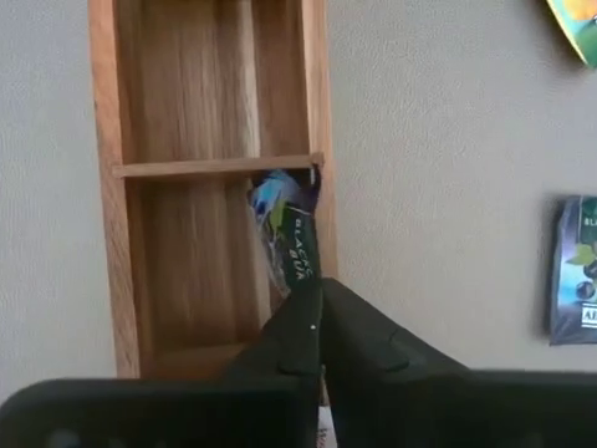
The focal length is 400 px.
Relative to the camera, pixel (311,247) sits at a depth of 5.4 in.
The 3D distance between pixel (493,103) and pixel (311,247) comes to 5.1 in.
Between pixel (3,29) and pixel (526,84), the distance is 9.6 in.
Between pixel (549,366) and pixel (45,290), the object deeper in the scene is pixel (549,366).
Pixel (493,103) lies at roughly 7.9 in from the camera.
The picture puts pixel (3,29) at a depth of 6.6 in.
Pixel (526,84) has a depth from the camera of 8.0 in.
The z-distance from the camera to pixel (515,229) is 8.1 in.
